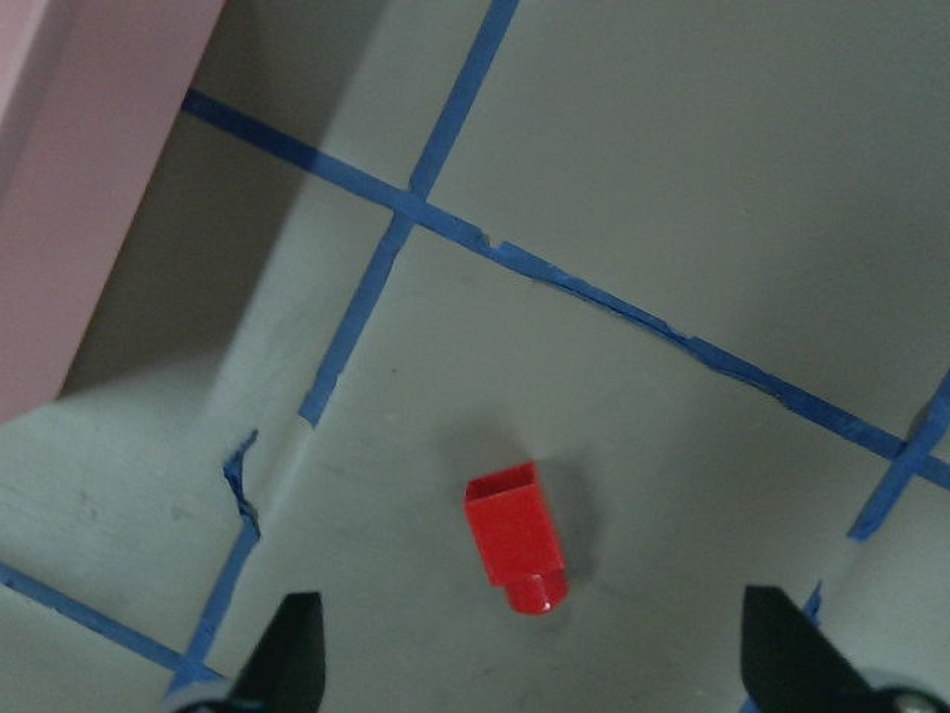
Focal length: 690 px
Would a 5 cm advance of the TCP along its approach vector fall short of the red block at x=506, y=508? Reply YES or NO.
YES
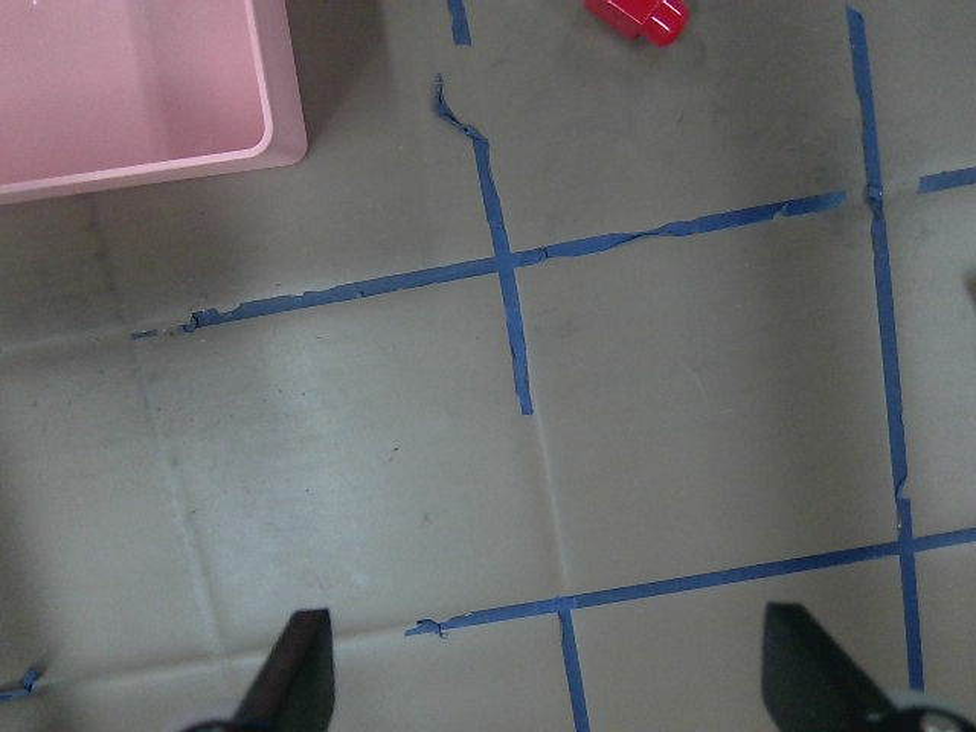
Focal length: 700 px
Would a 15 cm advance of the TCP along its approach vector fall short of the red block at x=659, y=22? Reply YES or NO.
YES
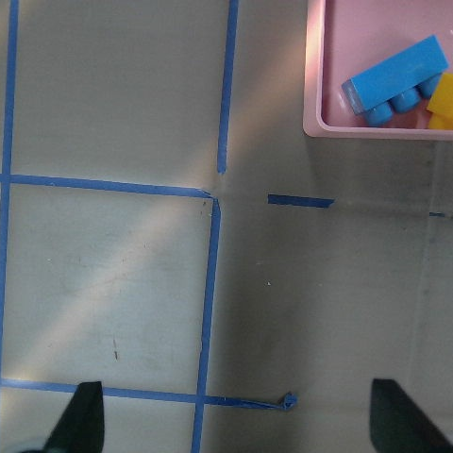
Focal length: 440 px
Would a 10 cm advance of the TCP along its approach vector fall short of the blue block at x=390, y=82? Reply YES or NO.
YES
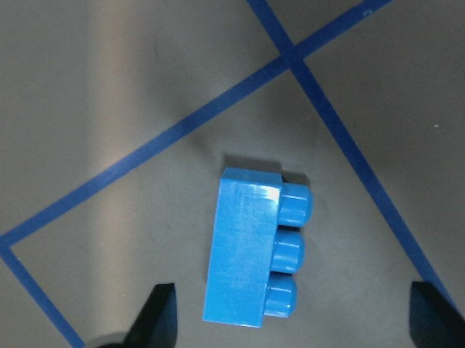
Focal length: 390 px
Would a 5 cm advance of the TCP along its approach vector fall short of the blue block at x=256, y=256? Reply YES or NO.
YES
